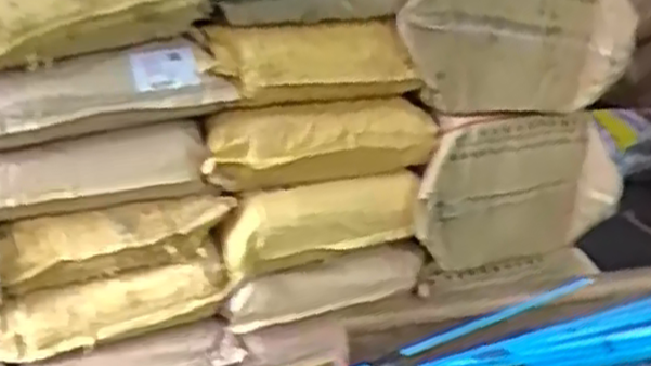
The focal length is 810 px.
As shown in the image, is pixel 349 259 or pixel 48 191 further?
pixel 349 259

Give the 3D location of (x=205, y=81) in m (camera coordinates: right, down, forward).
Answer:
(-0.191, -0.160, 1.291)

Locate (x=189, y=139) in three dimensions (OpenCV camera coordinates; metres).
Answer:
(-0.230, -0.074, 1.369)

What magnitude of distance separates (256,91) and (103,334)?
500mm

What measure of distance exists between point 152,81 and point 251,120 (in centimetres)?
19.5

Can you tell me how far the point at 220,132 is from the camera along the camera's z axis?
135.6 centimetres

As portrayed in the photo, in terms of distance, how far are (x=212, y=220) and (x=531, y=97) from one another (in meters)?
0.609

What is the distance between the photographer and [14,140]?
1235 mm

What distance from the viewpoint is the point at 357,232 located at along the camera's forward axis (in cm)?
148.9

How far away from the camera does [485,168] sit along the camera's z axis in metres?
1.527

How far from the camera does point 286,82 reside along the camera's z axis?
1422 millimetres

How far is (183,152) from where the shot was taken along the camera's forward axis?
135.6cm

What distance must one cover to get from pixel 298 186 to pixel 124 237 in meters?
0.308

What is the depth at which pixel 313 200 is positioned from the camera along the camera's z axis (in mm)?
1437

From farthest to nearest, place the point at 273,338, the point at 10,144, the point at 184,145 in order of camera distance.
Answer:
the point at 273,338, the point at 184,145, the point at 10,144

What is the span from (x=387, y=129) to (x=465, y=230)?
0.894 feet

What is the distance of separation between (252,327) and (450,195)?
434 mm

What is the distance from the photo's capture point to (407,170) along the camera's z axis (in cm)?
148.9

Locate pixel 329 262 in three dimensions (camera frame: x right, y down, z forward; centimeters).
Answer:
(0.8, 14.8, 151.4)

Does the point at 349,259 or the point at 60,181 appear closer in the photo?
the point at 60,181

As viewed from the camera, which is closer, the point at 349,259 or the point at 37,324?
the point at 37,324

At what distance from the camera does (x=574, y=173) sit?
1644 millimetres

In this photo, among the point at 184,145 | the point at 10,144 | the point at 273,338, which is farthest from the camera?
the point at 273,338
